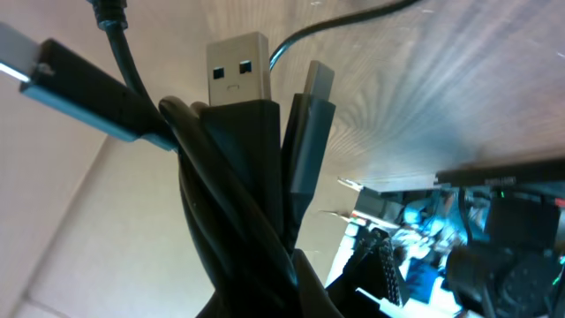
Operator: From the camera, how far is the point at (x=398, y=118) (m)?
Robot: Roughly 0.334 m.
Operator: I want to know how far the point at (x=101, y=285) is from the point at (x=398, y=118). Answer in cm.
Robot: Roughly 89.6 cm.
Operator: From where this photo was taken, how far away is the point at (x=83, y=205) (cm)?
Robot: Roughly 83.0 cm.
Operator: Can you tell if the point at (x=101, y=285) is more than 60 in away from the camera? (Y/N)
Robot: N.
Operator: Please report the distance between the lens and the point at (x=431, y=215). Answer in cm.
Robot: Roughly 342.5 cm.
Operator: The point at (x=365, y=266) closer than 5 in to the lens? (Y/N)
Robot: N.
